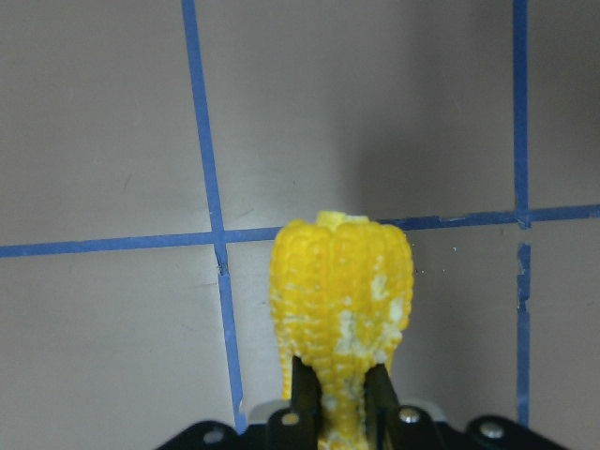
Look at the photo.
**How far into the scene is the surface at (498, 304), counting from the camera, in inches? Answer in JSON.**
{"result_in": 13.6}

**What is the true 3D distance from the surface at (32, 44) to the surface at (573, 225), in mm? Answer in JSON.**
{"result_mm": 440}

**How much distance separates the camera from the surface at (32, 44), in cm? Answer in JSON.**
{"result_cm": 33.6}

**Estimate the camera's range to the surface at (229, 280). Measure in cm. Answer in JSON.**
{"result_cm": 35.9}

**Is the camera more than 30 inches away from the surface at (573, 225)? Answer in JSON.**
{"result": false}

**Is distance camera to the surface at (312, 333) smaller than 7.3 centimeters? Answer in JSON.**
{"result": false}

